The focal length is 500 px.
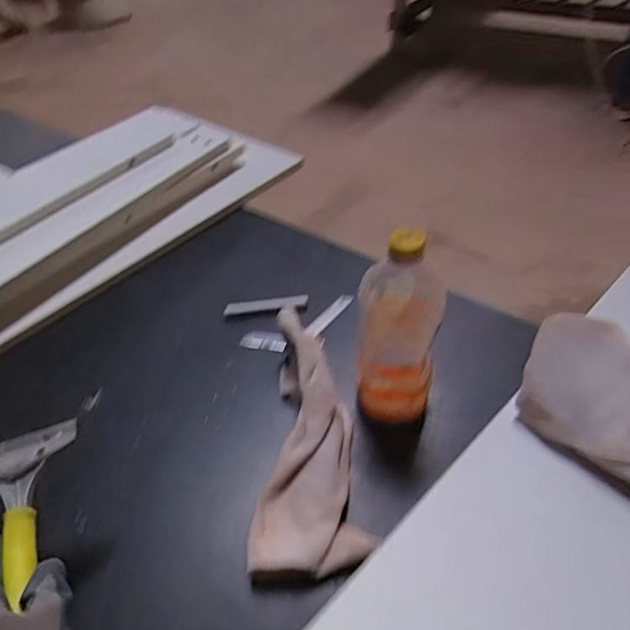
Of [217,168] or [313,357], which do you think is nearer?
[313,357]

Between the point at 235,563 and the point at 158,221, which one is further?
the point at 158,221

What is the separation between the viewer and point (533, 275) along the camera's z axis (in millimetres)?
1887

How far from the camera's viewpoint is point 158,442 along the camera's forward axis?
0.55 m

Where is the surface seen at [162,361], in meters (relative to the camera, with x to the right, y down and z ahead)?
(-0.196, 0.060, 0.635)

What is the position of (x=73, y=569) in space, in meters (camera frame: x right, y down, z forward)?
(-0.217, 0.228, 0.436)

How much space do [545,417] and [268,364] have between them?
30.2 centimetres

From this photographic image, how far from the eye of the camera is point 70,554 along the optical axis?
44.5 cm

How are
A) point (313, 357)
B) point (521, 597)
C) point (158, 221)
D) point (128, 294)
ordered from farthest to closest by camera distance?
point (158, 221), point (128, 294), point (313, 357), point (521, 597)

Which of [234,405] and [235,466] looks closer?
[235,466]

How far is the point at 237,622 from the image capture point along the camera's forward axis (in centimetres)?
42.1

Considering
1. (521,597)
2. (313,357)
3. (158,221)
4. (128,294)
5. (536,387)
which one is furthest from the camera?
(158,221)

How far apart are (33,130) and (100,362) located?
2.922 ft

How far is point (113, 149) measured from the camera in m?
0.97

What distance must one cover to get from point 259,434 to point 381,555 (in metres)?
0.18

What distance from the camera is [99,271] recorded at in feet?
2.57

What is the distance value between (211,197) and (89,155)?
260 millimetres

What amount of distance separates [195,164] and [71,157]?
0.26 meters

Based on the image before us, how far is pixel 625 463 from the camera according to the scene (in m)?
0.46

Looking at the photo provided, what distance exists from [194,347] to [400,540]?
350mm

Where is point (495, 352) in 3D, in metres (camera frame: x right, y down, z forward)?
(0.220, 0.046, 0.633)

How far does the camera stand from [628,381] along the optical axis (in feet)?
1.61

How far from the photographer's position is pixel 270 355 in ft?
2.05
